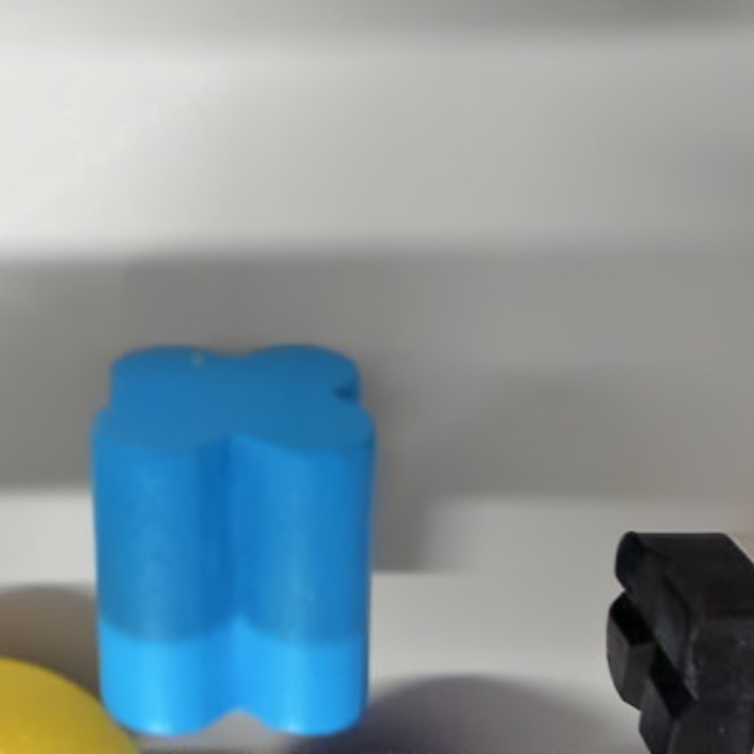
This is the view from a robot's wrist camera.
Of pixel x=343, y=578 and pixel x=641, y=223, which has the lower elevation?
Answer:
Pixel x=641, y=223 is lower.
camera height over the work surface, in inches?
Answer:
It's 5.5 inches up.
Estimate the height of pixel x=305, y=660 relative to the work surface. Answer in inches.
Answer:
It's 1.4 inches up.
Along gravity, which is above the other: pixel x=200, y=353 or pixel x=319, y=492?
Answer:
Pixel x=319, y=492 is higher.
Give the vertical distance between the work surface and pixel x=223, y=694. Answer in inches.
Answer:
Its height is 1.4 inches.
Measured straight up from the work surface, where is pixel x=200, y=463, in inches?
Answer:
Its height is 1.4 inches.
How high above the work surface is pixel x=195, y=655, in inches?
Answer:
It's 1.4 inches up.
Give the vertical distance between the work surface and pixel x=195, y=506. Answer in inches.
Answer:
Its height is 1.4 inches.
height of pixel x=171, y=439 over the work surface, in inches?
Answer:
It's 1.3 inches up.
